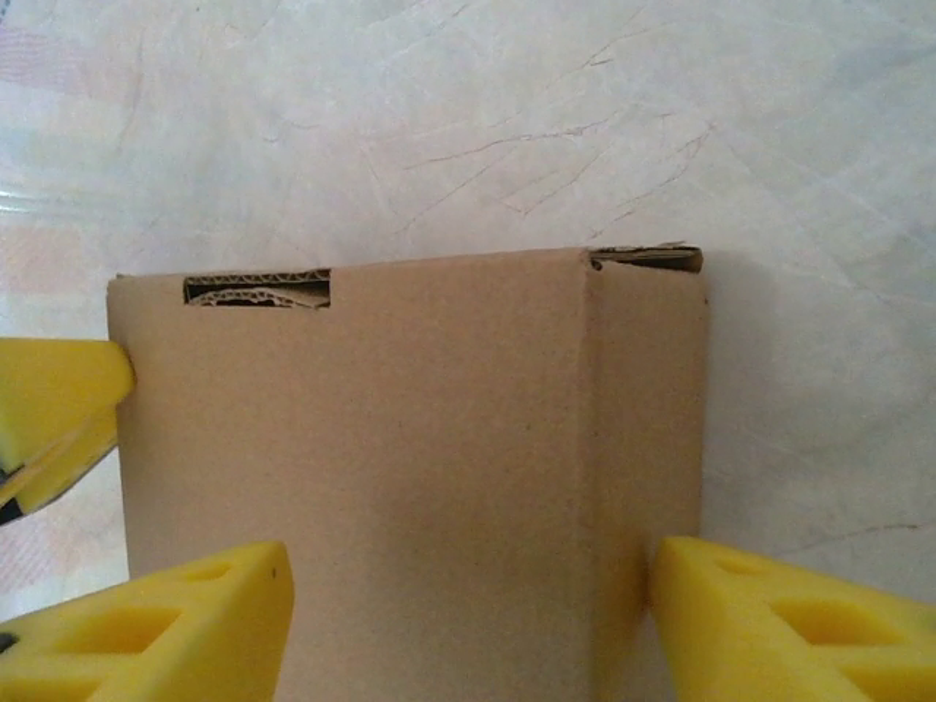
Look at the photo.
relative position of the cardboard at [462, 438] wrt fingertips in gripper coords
0.1 cm left / 2.0 cm up / 0.8 cm forward

